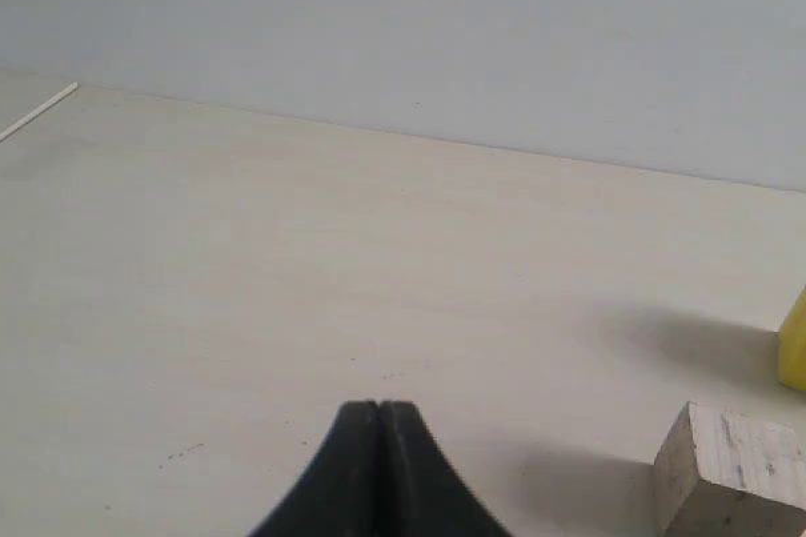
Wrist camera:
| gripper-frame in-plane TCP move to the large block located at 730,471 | right 15 centimeters and down 11 centimeters |
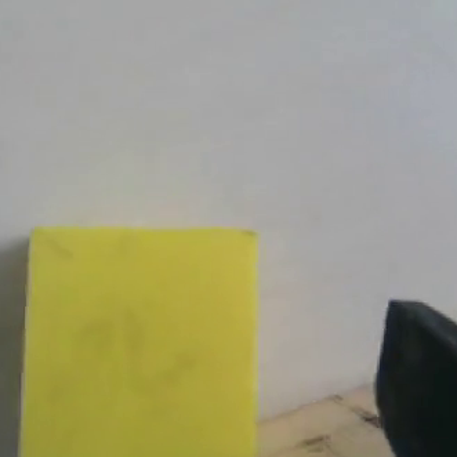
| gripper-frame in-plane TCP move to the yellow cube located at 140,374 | left 0 centimeters and down 4 centimeters |
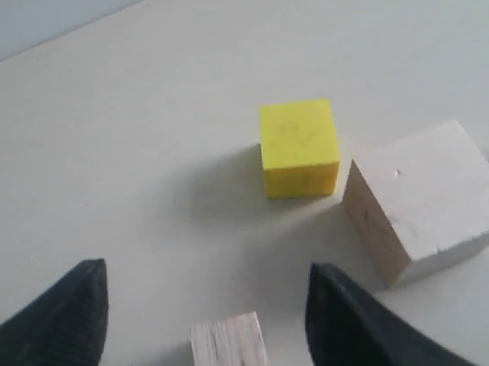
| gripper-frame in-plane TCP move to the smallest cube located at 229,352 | right 1 centimeter and down 15 centimeters |
